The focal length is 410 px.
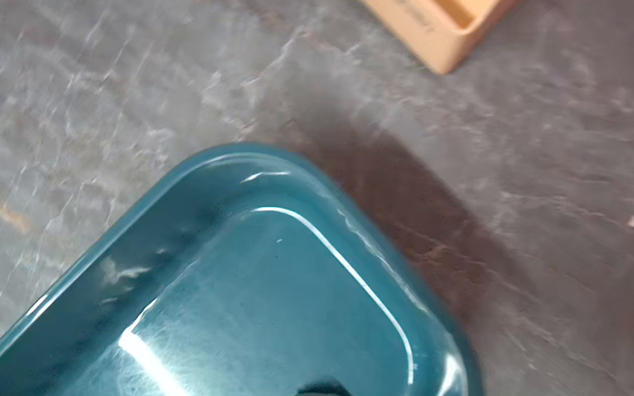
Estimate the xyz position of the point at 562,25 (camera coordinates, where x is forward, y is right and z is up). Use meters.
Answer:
(0.240, 0.139, 0.089)

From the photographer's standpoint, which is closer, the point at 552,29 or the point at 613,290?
the point at 613,290

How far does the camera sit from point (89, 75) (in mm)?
254

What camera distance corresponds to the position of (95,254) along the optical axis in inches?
6.67

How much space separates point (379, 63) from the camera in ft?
0.799

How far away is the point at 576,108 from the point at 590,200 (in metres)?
0.049

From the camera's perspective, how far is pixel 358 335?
21.9cm

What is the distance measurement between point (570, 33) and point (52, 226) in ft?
1.042

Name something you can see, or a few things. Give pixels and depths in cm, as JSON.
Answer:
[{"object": "storage box", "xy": [86, 312], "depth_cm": 19.2}]

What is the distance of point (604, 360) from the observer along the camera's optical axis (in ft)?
0.691

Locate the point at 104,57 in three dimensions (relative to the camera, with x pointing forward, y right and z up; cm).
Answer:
(25.5, -12.8, 7.7)

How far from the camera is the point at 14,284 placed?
0.782 ft

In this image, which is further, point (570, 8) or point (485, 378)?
point (570, 8)

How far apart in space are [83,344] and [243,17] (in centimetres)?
19.5

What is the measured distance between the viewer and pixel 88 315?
0.642 feet

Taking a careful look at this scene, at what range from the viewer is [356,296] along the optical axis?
0.222 m

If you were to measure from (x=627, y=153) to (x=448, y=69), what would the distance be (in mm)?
108
